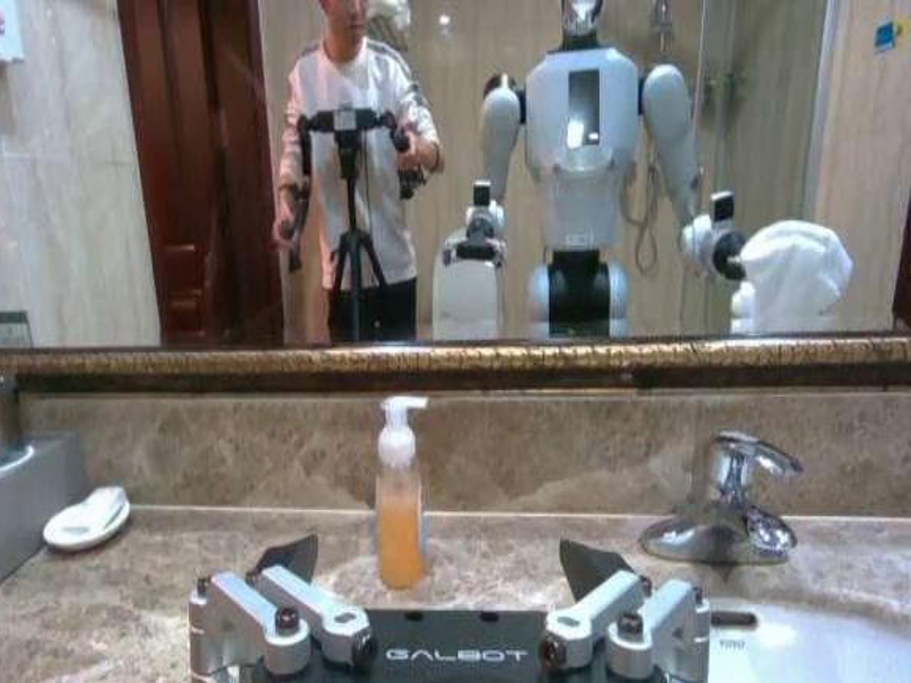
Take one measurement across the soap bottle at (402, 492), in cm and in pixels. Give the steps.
True size ≈ 4.9 cm
Edge pixels: (376, 492), (422, 493)
Size in pixels = sqrt((422 - 376)^2 + (493 - 492)^2) = 46 px
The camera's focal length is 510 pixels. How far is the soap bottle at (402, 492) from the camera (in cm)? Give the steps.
Distance from the camera = focal length * true size / size in pixels = 510 * 4.9 / 46 = 54.3 cm
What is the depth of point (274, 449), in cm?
68.1
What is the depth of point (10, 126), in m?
0.907
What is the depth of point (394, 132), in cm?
159.0
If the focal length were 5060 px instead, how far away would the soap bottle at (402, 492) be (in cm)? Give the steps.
Distance from the camera = focal length * true size / size in pixels = 5060 * 4.9 / 46 = 539.0 cm
